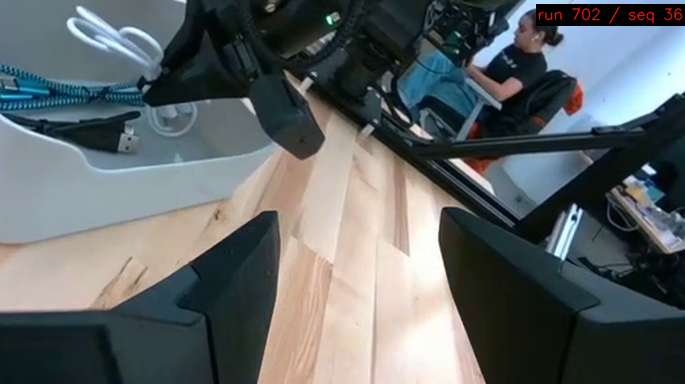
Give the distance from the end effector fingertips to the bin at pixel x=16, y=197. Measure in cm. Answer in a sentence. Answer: I estimate 16 centimetres.
